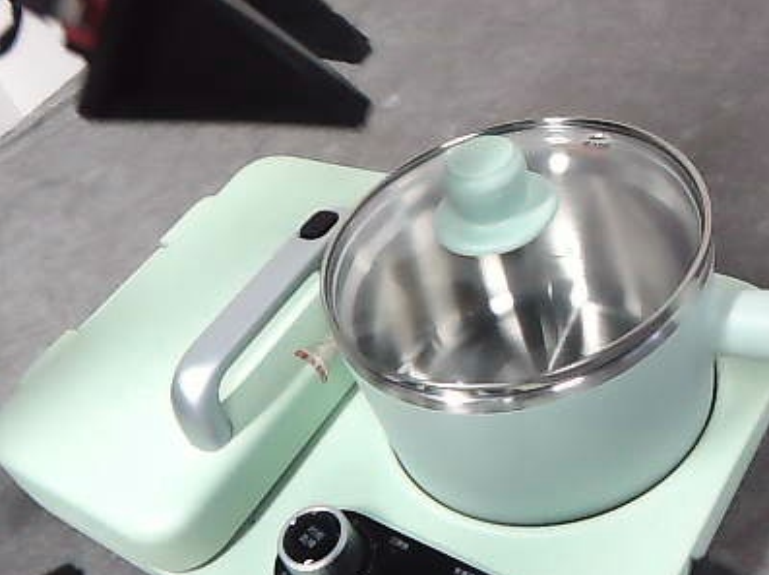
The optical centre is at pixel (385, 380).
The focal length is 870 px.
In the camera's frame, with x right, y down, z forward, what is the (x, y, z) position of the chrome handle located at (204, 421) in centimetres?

-8.2, 1.8, 39.7

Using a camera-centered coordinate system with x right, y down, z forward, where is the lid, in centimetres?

5.7, -4.9, 34.9

